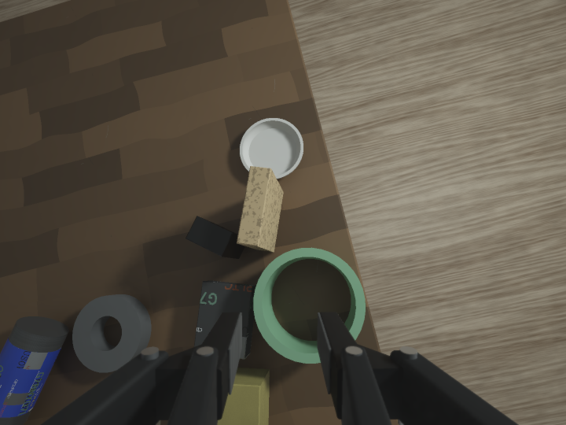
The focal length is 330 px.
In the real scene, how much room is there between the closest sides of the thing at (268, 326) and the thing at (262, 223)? 0.011m
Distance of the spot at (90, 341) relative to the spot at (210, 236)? 0.165m
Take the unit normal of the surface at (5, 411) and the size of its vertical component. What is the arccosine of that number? 43°
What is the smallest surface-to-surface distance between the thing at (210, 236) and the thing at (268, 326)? 0.035m
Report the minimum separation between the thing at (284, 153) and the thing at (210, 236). 0.060m
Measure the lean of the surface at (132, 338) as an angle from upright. 90°
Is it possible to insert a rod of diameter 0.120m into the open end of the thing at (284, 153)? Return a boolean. false
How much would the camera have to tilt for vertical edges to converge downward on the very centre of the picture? 12°
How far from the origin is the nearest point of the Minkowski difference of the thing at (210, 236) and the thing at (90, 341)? 0.090m
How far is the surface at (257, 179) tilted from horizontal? 0°
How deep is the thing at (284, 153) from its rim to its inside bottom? 0.008m
